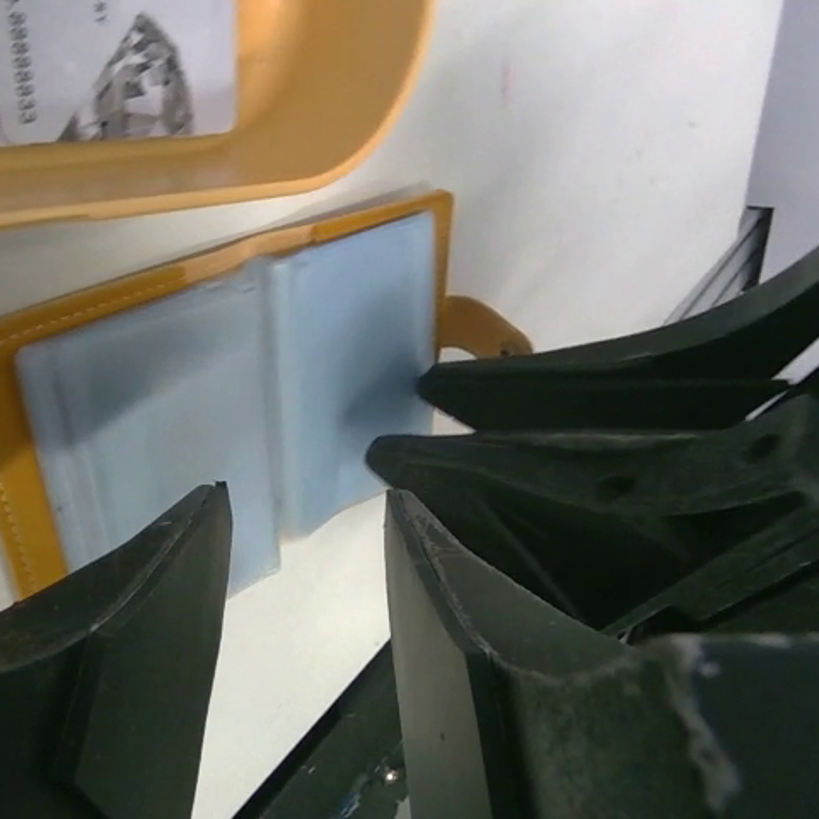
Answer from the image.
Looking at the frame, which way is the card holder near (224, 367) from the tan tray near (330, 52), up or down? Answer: down
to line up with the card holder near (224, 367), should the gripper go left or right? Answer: left
